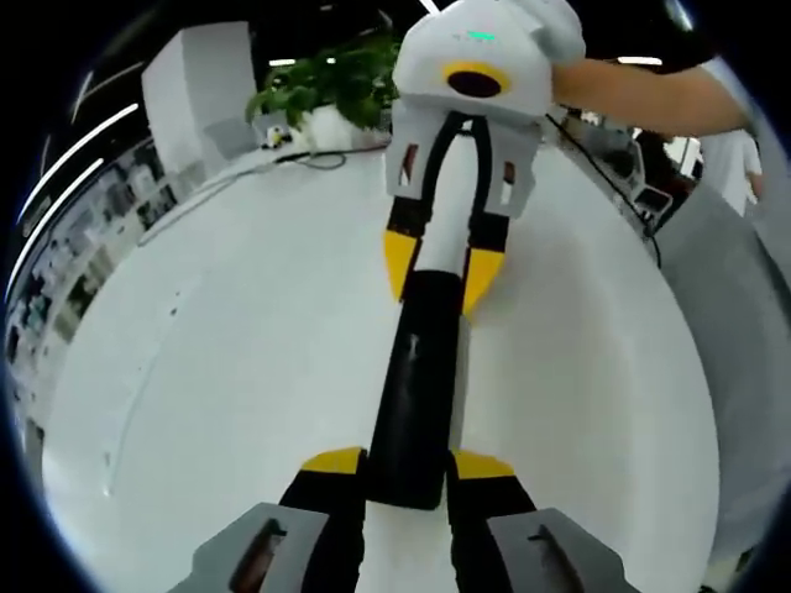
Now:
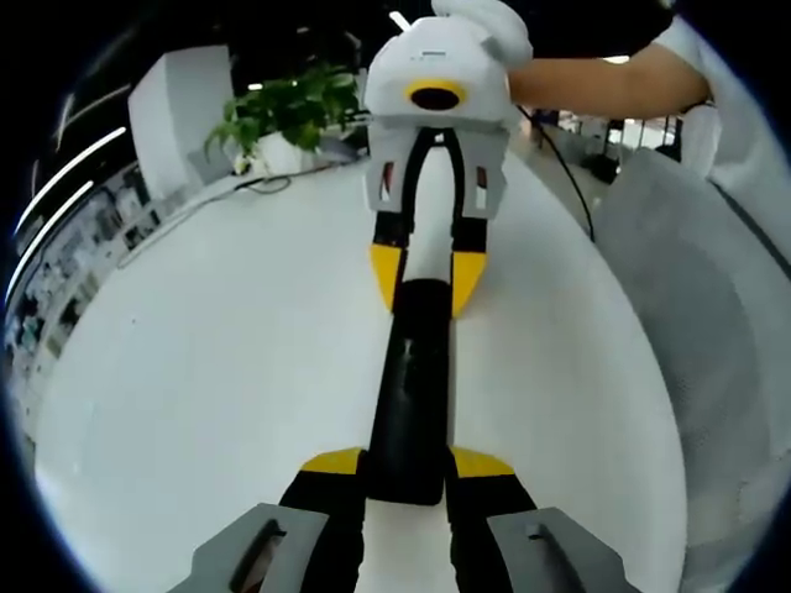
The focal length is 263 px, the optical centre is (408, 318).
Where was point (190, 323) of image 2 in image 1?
[268, 317]
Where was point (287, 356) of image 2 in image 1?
hidden
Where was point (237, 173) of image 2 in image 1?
[270, 147]
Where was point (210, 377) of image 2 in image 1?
[326, 391]
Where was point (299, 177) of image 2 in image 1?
[352, 154]
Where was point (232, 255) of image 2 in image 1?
[305, 235]
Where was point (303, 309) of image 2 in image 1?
hidden
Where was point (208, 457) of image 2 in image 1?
hidden
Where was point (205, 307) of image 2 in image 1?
[286, 297]
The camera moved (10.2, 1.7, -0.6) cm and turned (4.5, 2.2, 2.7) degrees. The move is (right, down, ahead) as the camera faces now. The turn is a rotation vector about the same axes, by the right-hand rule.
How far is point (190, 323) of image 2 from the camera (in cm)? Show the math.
Match in image 1: (268, 317)
Lens distortion: too large to triangulate
Depth by eye ≈ 21.2 cm
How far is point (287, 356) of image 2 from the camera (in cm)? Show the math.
Match in image 1: hidden, so can't triangulate
Depth by eye ≈ 17.9 cm
